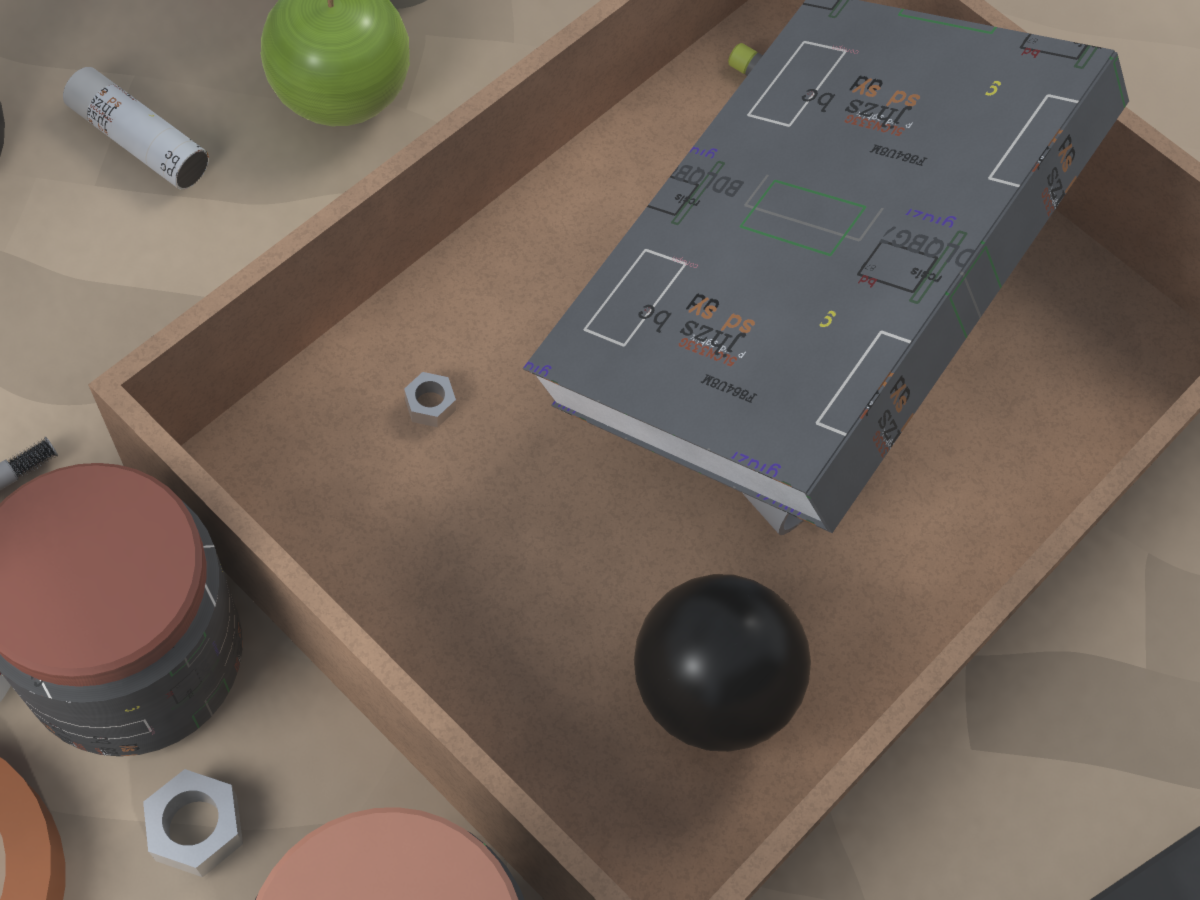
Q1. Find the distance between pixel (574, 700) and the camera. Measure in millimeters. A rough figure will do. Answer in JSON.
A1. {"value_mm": 646}

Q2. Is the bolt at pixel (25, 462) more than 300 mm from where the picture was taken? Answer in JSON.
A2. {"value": true}

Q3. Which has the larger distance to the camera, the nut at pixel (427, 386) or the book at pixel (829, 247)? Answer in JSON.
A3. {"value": "nut"}

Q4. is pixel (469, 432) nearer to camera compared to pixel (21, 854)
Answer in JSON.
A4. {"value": false}

